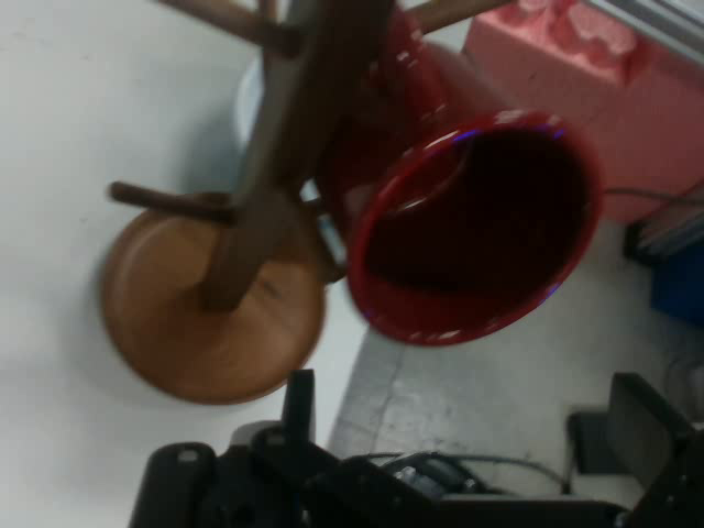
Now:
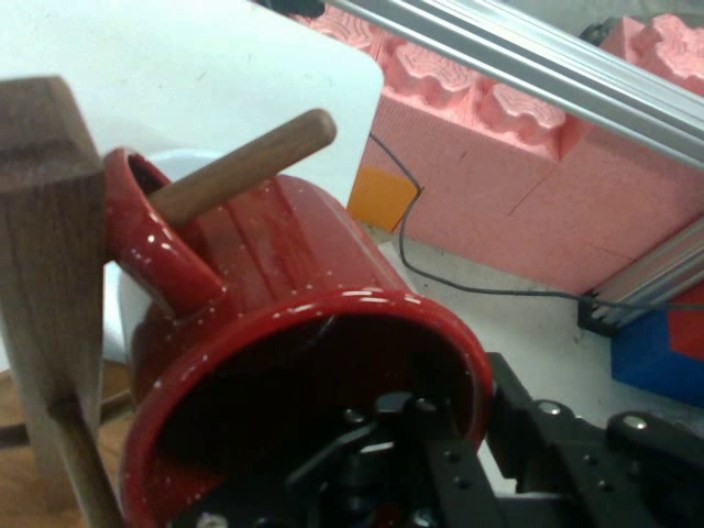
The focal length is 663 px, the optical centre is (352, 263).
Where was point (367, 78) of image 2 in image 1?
out of view
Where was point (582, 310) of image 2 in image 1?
[629, 240]
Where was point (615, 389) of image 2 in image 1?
[651, 316]
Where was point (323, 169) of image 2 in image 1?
hidden
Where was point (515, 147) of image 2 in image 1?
[584, 71]
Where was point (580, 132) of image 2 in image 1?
[648, 60]
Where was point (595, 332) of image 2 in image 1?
[639, 262]
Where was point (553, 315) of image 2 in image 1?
[602, 243]
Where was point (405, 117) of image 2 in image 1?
[480, 33]
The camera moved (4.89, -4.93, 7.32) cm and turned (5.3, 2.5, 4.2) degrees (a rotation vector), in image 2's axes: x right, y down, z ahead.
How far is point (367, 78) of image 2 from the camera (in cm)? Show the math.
In image 1: out of view, so can't triangulate
Estimated depth ≈ 59.6 cm
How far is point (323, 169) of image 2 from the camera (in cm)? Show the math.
In image 1: hidden, so can't triangulate
Estimated depth ≈ 53.5 cm
